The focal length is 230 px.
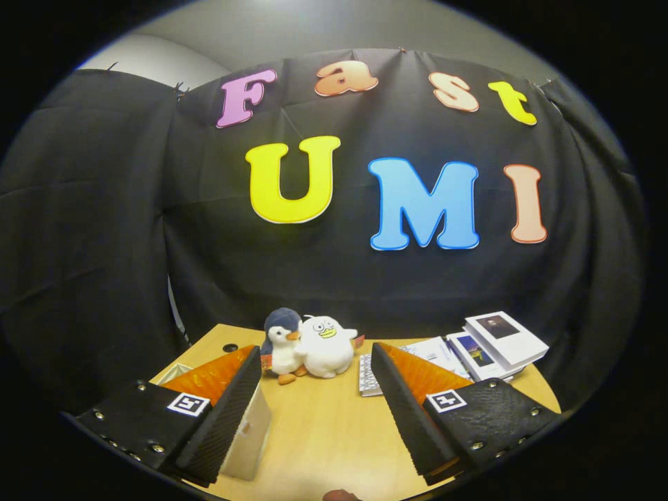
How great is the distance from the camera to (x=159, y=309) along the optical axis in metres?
0.760

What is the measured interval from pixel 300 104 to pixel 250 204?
1.520 ft

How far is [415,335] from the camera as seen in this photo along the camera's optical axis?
0.693 m

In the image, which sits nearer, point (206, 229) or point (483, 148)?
point (483, 148)

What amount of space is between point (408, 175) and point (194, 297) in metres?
0.990

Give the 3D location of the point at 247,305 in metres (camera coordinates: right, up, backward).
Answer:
(-0.328, -0.239, -0.803)

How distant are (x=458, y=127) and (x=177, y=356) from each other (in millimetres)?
1596

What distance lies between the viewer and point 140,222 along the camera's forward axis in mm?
674

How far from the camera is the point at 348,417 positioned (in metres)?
0.375

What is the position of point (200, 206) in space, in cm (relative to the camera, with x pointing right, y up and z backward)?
(-51.6, 20.5, -77.0)

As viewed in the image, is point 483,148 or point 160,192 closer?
point 483,148

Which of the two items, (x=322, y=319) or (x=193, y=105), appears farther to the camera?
(x=193, y=105)

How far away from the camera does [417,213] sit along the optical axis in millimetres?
630

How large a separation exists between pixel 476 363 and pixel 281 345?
48.6 cm

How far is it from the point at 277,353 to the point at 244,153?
0.752m

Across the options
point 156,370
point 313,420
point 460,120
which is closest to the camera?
point 313,420

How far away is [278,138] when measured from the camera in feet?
2.236

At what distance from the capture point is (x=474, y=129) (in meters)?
0.539

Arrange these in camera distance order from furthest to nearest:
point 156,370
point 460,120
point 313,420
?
point 156,370 > point 460,120 > point 313,420

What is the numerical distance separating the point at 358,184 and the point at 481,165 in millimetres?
416

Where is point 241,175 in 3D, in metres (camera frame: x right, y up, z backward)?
(-0.323, 0.309, -0.723)

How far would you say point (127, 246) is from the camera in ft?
2.016

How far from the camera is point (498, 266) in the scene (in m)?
0.599
